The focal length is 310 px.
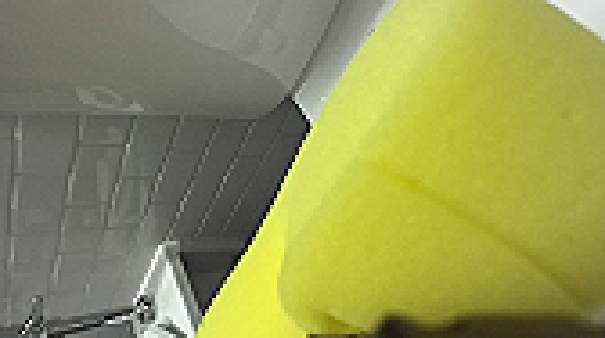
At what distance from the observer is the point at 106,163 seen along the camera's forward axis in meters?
0.591

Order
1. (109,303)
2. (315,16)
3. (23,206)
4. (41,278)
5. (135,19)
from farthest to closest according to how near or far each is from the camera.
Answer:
(109,303)
(41,278)
(23,206)
(315,16)
(135,19)

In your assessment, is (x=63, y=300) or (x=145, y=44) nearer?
(x=145, y=44)

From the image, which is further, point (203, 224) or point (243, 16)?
point (203, 224)

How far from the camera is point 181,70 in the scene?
344mm

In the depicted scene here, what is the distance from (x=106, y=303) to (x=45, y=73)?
83.7 cm

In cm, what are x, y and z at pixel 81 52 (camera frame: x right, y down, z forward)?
(-19.7, -11.1, 28.9)

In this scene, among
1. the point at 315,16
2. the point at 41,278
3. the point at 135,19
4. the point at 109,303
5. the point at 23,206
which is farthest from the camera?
the point at 109,303

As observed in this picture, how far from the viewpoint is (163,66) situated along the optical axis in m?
0.331

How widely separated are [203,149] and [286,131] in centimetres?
20.3

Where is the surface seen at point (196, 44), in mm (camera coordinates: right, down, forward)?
(-102, -133, 328)

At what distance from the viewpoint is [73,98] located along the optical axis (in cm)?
32.8

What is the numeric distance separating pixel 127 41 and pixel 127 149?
1.120 ft

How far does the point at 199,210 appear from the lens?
0.817 m

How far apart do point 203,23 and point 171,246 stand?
2.214 ft

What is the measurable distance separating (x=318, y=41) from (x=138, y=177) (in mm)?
472

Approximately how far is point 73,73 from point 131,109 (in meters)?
0.070

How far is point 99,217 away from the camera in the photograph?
674mm

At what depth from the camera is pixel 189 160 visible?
68.2 cm

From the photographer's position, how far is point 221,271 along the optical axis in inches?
40.23

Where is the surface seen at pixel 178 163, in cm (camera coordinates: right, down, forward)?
(-24.8, -1.8, 67.5)

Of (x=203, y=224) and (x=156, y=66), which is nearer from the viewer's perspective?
(x=156, y=66)

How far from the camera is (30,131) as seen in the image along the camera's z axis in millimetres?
489
